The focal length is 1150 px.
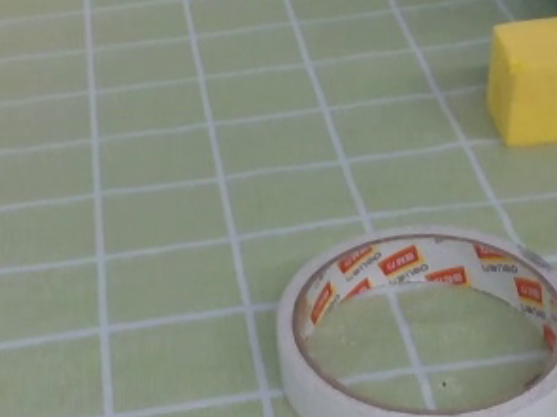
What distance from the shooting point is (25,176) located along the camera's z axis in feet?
1.473

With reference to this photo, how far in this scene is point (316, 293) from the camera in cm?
36.2

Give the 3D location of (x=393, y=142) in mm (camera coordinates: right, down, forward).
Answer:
(45, -26, 453)

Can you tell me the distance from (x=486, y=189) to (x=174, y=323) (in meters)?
0.129

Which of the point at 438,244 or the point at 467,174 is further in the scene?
the point at 467,174

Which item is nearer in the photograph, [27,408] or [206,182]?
[27,408]

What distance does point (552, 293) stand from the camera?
13.69 inches

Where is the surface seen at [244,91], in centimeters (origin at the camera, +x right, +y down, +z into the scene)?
(-1.4, -5.0, 49.3)

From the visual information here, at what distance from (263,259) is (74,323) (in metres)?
0.069

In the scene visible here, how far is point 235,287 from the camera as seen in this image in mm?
386

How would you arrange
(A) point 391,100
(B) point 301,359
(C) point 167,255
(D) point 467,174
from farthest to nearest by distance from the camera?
(A) point 391,100, (D) point 467,174, (C) point 167,255, (B) point 301,359

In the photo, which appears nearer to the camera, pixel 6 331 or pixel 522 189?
pixel 6 331

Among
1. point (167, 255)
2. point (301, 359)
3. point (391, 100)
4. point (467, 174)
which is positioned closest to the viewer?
point (301, 359)

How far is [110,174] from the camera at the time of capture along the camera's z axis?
0.447m

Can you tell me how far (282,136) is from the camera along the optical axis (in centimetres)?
46.2

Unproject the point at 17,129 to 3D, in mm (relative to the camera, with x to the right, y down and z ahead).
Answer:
(-108, -33, 479)

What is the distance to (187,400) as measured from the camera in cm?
34.2

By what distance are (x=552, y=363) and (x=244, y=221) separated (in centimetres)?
13.5

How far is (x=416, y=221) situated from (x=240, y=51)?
15.0 centimetres

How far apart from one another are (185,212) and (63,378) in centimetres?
9.3

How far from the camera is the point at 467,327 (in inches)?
14.23

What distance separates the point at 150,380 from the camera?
0.350m

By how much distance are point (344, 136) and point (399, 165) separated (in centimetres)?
3.0
